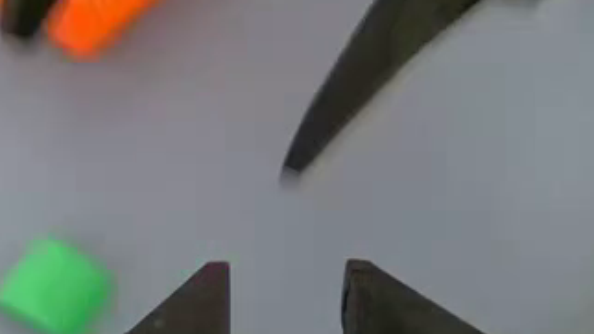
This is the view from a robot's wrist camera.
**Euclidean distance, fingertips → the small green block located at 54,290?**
14.7 cm

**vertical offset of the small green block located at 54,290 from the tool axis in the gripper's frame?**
5.9 cm down

